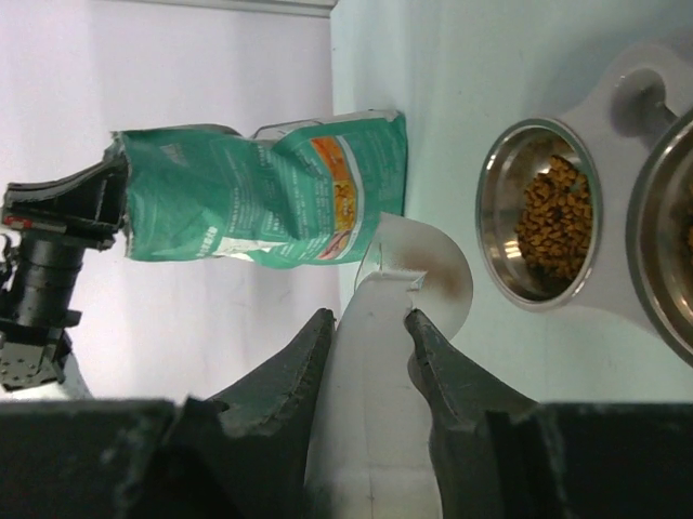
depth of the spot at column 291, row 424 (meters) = 0.068
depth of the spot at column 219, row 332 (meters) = 1.023
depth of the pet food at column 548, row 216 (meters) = 0.340
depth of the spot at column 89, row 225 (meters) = 0.490
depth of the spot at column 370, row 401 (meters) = 0.098
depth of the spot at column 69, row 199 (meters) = 0.479
